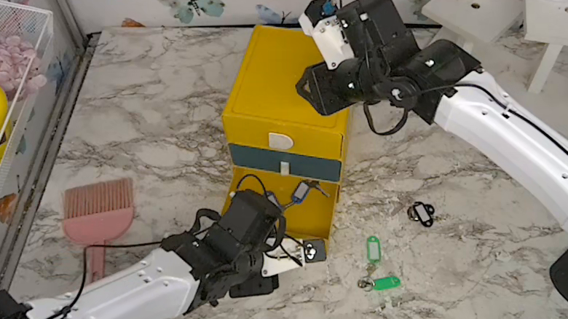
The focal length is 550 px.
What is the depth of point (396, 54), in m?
0.62
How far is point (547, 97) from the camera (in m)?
1.10
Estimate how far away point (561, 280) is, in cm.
53.4
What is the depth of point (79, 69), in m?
1.24
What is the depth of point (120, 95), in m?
1.14
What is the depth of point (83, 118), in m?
1.10
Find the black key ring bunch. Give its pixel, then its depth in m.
(421, 212), 0.963 m
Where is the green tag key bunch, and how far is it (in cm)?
(374, 245), 92.8 cm
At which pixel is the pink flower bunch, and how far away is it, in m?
(9, 62), 0.701 m
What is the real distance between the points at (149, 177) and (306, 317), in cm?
38.3
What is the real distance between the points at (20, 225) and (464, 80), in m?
0.86
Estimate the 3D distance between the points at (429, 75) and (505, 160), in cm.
11.3
